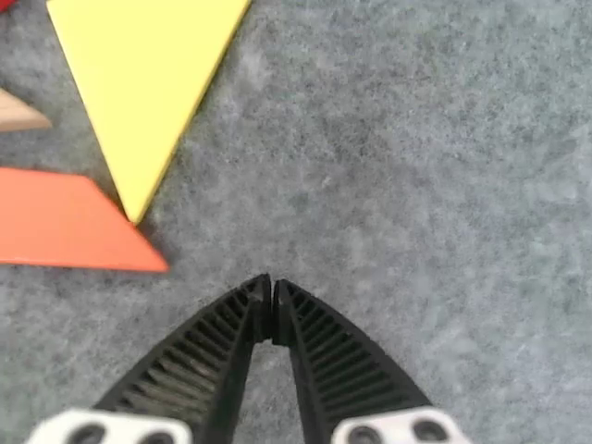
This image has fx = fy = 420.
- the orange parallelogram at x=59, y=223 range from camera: 12 centimetres
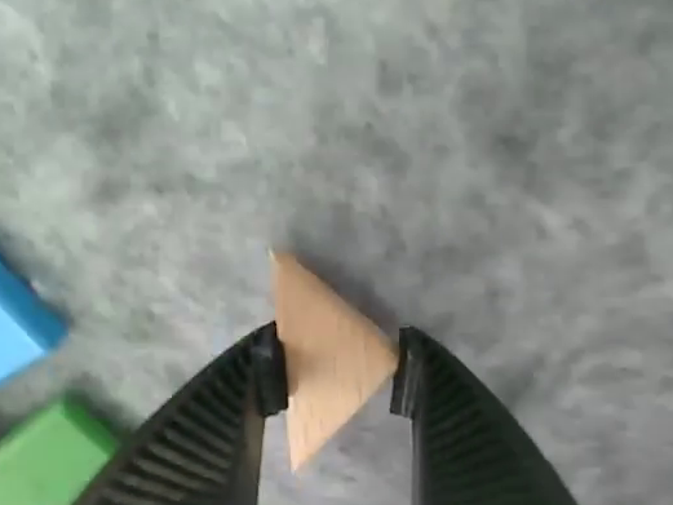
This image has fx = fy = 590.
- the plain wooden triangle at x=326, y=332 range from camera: 11 centimetres
